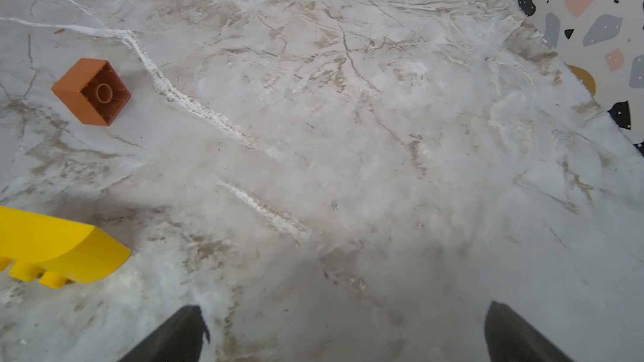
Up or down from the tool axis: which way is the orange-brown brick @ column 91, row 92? up
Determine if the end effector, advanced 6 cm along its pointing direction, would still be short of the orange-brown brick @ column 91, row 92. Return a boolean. true
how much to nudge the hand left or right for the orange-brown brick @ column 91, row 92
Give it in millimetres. 176 mm left
